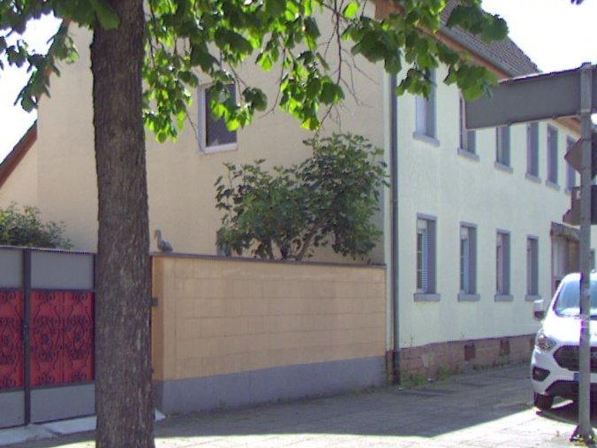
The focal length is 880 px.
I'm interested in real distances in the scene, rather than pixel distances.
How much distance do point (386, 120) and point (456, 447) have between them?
813 cm

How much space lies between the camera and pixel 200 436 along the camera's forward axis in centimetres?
886

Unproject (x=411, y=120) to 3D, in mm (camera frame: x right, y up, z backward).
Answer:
(2007, 1825, -17412)

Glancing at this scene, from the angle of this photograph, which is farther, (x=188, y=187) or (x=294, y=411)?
(x=188, y=187)

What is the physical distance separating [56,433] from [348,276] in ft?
23.7

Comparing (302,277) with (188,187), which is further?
(188,187)

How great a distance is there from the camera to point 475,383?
16.4 meters

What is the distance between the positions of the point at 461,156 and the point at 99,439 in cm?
1281

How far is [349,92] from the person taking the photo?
4.19m

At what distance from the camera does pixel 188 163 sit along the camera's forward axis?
18487mm

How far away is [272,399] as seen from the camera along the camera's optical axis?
12.5 metres

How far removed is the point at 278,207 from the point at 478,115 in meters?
4.23

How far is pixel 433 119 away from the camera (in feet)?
61.1

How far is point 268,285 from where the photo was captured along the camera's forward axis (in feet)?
41.7

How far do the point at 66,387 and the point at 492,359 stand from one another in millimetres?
13585

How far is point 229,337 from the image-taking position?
38.8ft

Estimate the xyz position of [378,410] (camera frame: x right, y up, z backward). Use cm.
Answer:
(102, -236, -1189)

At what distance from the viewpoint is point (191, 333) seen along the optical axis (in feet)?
36.4

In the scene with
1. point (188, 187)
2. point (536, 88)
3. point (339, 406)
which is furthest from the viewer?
point (188, 187)

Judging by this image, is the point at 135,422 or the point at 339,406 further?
the point at 339,406

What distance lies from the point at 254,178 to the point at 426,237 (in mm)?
4469

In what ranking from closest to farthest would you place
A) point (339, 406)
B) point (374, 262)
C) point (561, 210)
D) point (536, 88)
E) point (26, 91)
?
point (26, 91), point (536, 88), point (339, 406), point (374, 262), point (561, 210)

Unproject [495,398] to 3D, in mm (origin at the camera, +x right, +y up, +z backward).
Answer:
(2888, -2546, -14032)
